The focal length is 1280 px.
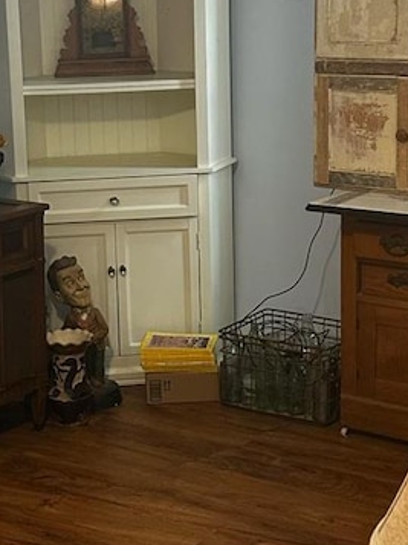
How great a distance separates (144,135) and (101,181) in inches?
20.6

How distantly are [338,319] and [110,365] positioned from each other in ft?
2.76

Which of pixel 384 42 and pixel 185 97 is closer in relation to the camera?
pixel 384 42

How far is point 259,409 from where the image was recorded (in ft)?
14.4

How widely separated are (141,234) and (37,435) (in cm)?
83

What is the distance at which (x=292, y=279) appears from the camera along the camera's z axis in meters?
4.77

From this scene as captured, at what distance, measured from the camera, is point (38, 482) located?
12.5 feet

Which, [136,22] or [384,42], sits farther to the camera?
[136,22]

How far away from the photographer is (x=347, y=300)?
4.02 metres

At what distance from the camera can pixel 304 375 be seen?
426 cm

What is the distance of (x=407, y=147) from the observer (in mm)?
3971

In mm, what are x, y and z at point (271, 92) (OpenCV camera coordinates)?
(246, -658, 4675)

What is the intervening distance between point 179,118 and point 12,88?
0.75 meters

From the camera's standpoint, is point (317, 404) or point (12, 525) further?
point (317, 404)

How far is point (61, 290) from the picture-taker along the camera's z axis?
4.39 metres

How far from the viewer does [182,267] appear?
4.62 m

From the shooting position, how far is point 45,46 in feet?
15.6

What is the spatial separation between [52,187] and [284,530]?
1576 millimetres

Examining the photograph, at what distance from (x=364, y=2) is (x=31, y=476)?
1.76 metres

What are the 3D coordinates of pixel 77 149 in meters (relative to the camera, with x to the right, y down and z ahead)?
(-0.49, -0.47, 4.88)

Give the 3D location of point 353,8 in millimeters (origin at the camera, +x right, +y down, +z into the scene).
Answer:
(464, -818, 3964)
